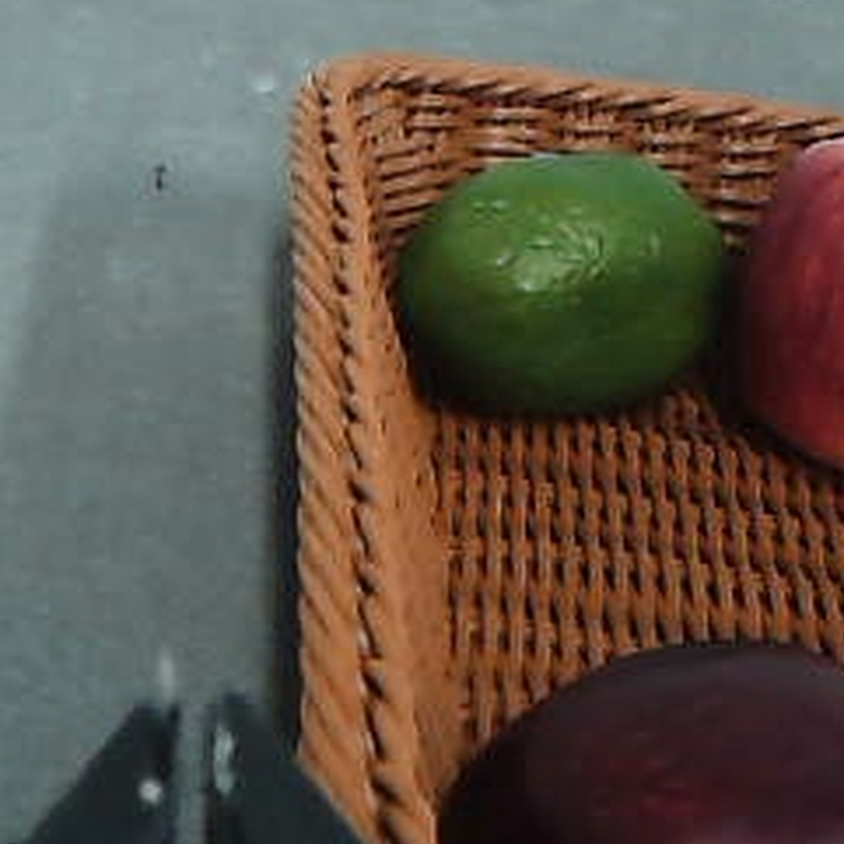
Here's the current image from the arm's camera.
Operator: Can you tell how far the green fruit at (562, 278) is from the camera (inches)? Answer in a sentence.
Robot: Along the camera's viewing axis, the green fruit at (562, 278) is 13.1 in out.
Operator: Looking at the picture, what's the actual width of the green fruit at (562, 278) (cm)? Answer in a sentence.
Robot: Side to side, the width of the green fruit at (562, 278) is about 7.1 cm.
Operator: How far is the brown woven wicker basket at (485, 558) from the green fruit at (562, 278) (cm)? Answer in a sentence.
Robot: The Euclidean distance from the brown woven wicker basket at (485, 558) to the green fruit at (562, 278) measures 6.2 cm.
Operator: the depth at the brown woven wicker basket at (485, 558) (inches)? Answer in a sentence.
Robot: The brown woven wicker basket at (485, 558) lies at roughly 12.6 in from the camera.
